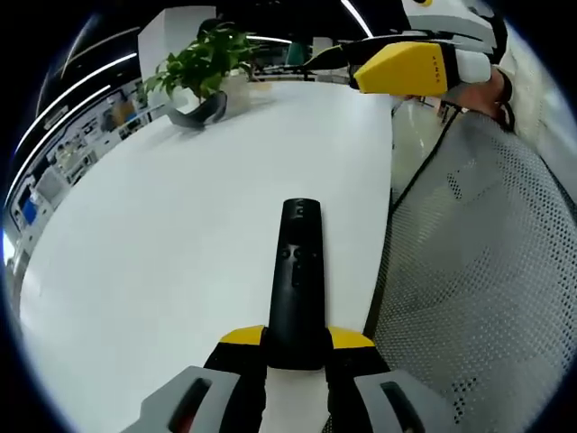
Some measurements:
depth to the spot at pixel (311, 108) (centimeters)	47
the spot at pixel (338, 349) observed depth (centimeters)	8
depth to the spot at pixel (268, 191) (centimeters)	22
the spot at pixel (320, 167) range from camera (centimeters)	25
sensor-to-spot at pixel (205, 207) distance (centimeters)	20
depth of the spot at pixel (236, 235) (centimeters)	18
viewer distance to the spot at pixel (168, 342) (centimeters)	11
